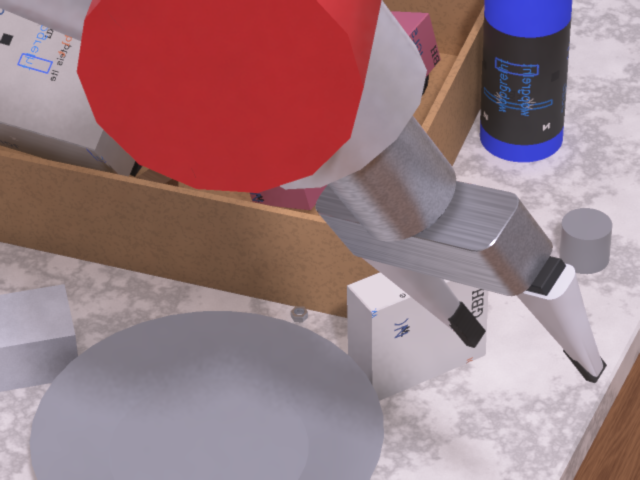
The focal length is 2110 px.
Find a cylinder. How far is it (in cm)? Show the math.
Pixel: (586, 240)
Opposite edges: (583, 273), (588, 208)
Span in pixels = sqrt((588 - 583)^2 + (273 - 208)^2) = 65 px
Real span ≈ 4.3 cm
Distance from the camera = focal length * real span / span in pixels = 2110 * 4.3 / 65 = 139.6 cm
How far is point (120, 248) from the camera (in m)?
1.37
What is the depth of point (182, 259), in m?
1.36
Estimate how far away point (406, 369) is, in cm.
127.7
